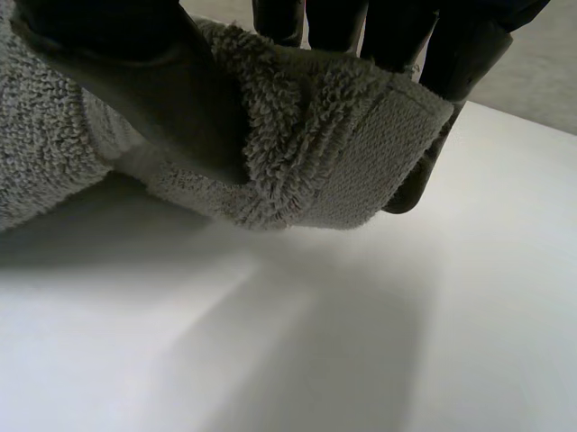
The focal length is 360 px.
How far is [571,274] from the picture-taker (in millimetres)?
237

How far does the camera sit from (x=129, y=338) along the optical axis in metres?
0.17

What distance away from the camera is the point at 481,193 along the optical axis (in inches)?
12.15

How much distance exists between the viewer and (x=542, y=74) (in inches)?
19.78

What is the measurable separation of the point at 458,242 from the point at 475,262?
1.7 centimetres

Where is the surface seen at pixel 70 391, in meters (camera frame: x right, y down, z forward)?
(-0.091, 0.076, 0.149)

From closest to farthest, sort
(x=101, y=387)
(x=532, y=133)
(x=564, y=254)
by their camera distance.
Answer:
(x=101, y=387) < (x=564, y=254) < (x=532, y=133)

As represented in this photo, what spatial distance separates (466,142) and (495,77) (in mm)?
206

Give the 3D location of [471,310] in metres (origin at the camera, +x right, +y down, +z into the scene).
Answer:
(0.108, 0.056, 0.203)

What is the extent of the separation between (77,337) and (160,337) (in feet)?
0.12

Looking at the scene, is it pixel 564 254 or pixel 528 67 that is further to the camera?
pixel 528 67

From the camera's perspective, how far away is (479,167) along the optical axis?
354mm

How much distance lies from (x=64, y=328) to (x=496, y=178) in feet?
1.20

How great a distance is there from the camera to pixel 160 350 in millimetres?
166

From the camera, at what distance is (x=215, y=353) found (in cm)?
16.7

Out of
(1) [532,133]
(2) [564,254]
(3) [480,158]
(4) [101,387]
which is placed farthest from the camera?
(1) [532,133]

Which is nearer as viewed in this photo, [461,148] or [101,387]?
[101,387]

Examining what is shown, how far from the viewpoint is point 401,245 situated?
237 mm

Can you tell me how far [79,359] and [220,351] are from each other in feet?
0.20

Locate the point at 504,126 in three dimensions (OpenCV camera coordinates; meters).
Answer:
(0.303, -0.120, 0.487)

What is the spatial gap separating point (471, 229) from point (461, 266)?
0.04 m

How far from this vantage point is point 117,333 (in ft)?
0.55

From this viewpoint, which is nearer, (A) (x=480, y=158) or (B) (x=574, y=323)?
(B) (x=574, y=323)
